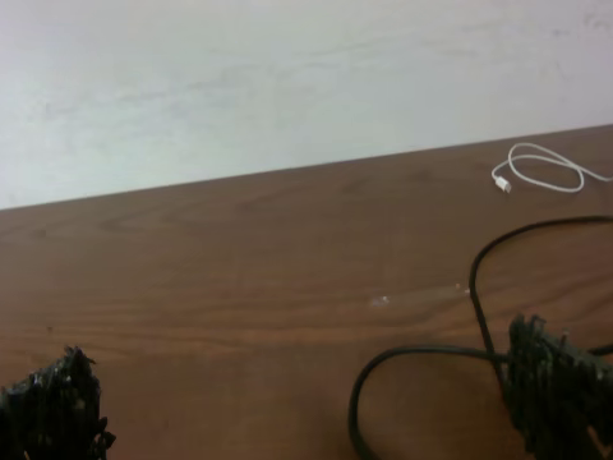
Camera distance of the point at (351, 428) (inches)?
10.3
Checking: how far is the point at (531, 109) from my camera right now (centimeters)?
56.8
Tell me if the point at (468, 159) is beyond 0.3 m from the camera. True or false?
true
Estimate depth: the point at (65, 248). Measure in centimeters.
52.6
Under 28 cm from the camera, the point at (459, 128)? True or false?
false
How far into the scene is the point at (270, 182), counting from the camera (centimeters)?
59.3
